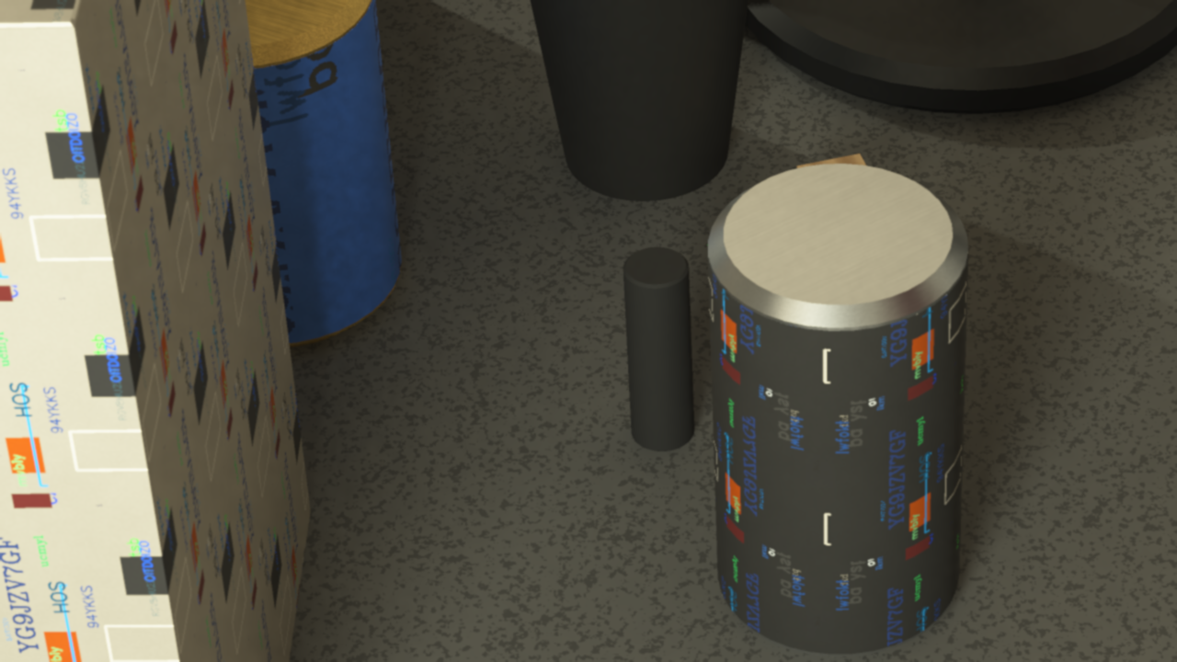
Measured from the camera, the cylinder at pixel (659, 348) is 1005 millimeters away.
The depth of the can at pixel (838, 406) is 901 millimeters.
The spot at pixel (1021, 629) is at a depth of 968 millimeters.
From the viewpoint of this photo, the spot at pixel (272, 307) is 947 millimeters away.
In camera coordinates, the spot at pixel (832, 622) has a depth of 949 millimeters.
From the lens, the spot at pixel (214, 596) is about 848 millimeters away.
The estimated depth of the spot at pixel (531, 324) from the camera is 1077 millimeters.
